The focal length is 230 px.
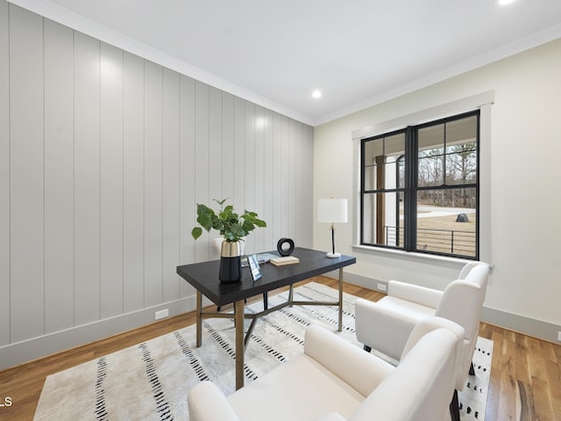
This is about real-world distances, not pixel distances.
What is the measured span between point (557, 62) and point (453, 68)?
2.78ft

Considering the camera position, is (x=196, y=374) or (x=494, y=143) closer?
(x=196, y=374)

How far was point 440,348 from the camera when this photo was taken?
58cm

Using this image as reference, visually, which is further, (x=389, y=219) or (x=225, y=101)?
(x=389, y=219)

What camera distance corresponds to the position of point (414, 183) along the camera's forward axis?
299cm

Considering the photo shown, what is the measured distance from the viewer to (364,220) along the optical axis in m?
3.67

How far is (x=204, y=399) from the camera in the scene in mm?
767

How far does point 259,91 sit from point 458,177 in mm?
2808

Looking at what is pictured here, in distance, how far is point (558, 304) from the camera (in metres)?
1.89

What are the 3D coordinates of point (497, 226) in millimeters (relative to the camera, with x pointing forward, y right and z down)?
(2229, 2254, 162)

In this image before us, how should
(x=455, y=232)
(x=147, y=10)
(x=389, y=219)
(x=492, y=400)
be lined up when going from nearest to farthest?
(x=492, y=400), (x=147, y=10), (x=455, y=232), (x=389, y=219)

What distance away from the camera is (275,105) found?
3.54 meters

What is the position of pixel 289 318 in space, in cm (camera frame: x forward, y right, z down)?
(244, 11, 115)

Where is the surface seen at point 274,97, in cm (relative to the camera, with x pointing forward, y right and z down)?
(338, -6, -166)

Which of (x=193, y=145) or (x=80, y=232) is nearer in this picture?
(x=80, y=232)

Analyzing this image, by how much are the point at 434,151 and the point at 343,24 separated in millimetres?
1926

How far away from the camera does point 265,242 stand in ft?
11.6

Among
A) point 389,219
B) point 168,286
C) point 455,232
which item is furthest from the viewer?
point 389,219

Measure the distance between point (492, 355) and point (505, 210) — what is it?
137 centimetres

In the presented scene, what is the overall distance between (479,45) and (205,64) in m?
2.89

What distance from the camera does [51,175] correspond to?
6.66 feet

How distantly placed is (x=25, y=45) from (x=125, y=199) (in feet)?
4.38

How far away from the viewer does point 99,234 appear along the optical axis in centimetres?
223
